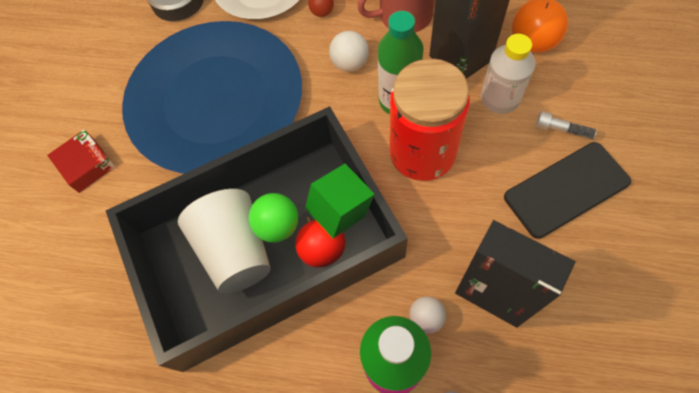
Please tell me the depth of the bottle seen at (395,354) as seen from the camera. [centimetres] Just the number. 45.4
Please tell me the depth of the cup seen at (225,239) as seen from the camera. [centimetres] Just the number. 60.1
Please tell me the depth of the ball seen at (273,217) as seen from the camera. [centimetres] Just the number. 59.1
